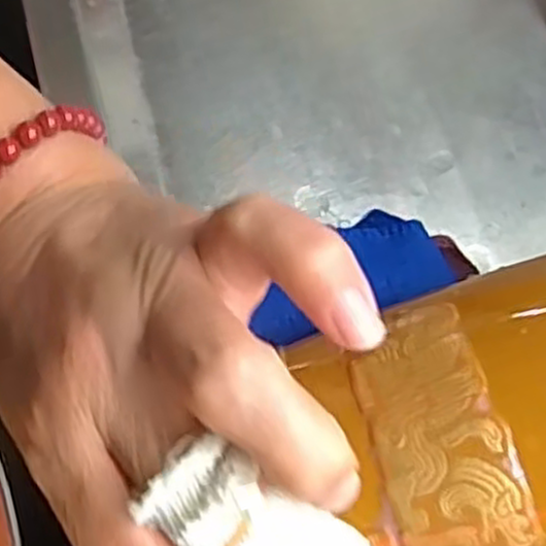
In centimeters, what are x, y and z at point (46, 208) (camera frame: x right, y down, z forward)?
(-6.4, -1.8, 22.1)

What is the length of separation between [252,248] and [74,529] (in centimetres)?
7.3

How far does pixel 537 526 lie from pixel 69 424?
0.111m

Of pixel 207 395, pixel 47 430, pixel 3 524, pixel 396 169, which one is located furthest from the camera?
pixel 396 169

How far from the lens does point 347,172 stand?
34.8 centimetres

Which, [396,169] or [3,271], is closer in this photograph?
[3,271]

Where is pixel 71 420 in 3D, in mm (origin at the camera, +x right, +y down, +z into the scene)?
(-44, 32, 175)

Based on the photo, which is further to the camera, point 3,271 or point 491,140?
point 491,140

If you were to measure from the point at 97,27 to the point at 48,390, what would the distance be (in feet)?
1.569

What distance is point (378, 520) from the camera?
0.203 m

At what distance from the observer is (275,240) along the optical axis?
16.5 cm

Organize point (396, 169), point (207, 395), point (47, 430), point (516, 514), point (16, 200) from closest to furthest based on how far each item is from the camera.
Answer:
point (207, 395), point (47, 430), point (516, 514), point (16, 200), point (396, 169)

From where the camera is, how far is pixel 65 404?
17.6 cm

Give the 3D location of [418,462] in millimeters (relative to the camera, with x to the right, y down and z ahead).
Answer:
(34, 45, 201)

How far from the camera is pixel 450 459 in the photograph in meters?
0.200

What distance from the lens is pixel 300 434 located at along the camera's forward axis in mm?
158

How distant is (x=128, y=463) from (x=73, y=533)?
0.068ft

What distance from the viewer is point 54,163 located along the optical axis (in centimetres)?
22.7

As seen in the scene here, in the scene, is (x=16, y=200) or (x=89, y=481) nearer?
(x=89, y=481)

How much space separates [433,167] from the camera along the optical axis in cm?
35.7

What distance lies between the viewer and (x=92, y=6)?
58.4 cm

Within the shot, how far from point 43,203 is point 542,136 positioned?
0.239 m

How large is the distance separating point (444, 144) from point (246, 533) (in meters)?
0.235
